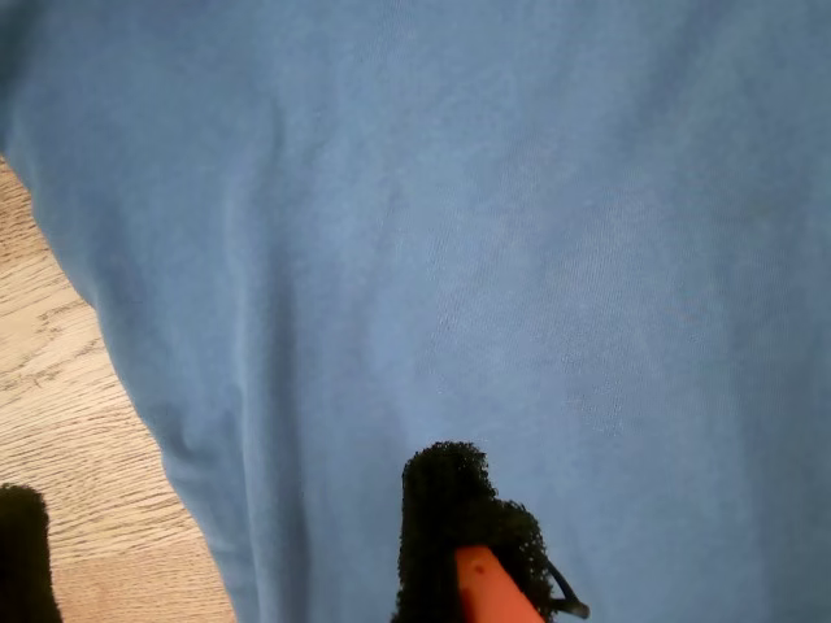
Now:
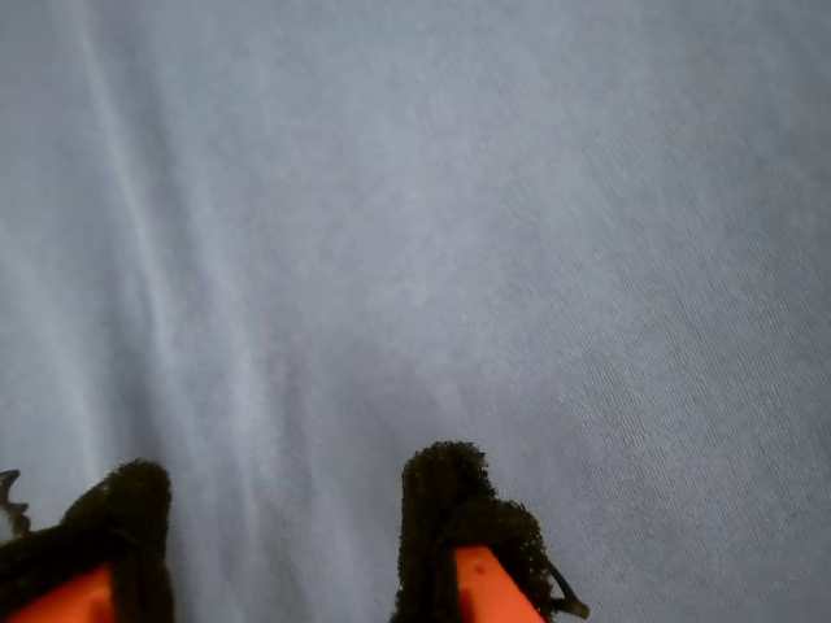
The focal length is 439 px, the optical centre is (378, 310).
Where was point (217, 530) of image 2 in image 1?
[315, 301]
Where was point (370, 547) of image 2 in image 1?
[418, 320]
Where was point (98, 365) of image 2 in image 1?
[238, 174]
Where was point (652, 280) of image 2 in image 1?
[627, 178]
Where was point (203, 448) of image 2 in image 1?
[313, 245]
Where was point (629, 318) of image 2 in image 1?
[608, 199]
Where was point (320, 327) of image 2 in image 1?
[412, 174]
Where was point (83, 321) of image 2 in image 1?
[230, 139]
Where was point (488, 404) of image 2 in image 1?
[513, 240]
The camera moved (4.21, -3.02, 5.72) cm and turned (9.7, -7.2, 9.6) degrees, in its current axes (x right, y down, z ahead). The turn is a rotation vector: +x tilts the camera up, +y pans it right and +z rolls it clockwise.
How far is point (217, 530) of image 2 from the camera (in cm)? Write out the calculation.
In image 1: (315, 301)
Lens distortion: small
Without the rotation = (315, 301) rotated by (-9.7, 7.2, -9.6) degrees = (376, 381)
Shift in x = 376 − 217 = 159 px
Pixels from centre = 376 − 378 = -2 px
Depth = (focal length × move right − pixels from centre × move ahead) ÷ shift = (439 × 4.21 − (-2) × 5.72) ÷ 159 = (1848.19 − (-11.44)) ÷ 159 = 1859.63 ÷ 159 = 11.7 cm
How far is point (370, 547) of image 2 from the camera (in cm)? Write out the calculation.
In image 1: (418, 320)
Lens distortion: small
Without the rotation = (418, 320) rotated by (-9.7, 7.2, -9.6) degrees = (483, 384)
Shift in y = 384 − 547 = -163 px
Pixels from centre = 384 − 310 = 74 px
Depth = (focal length × move down − pixels from centre × move ahead) ÷ shift = (439 × (-3.02) − 74 × 5.72) ÷ (-163) = (-1325.78 − 423.28) ÷ (-163) = -1749.06 ÷ (-163) = 10.7 cm
